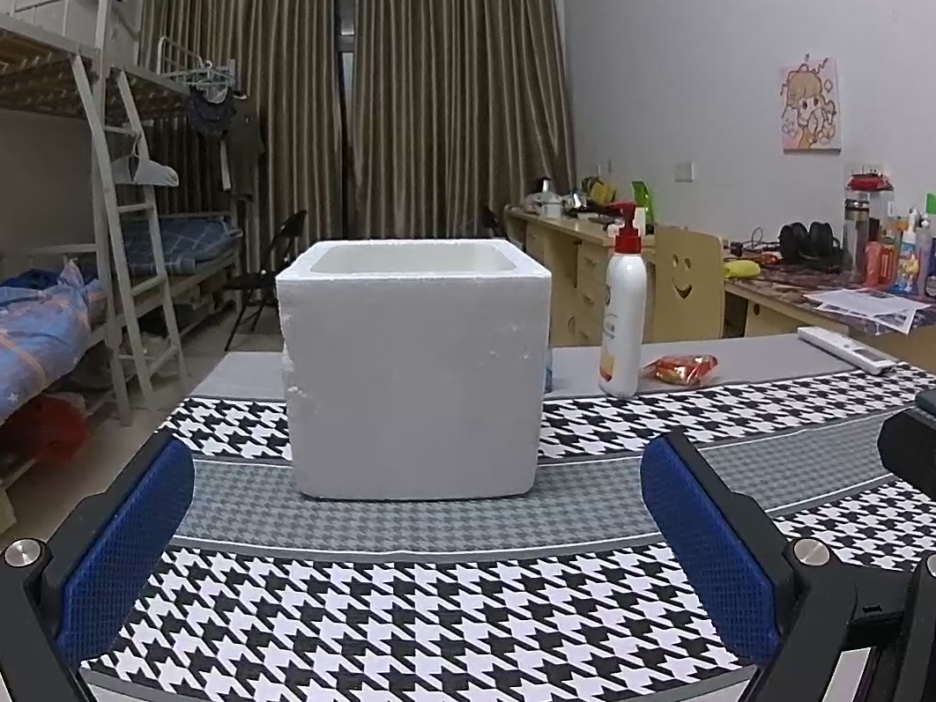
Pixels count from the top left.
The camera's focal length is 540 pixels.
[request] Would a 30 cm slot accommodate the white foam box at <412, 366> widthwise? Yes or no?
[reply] yes
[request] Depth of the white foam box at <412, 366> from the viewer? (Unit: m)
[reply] 0.339 m
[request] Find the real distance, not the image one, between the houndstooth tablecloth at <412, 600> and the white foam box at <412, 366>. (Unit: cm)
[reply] 14.4 cm
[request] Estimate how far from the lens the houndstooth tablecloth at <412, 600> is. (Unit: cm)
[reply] 26.0 cm
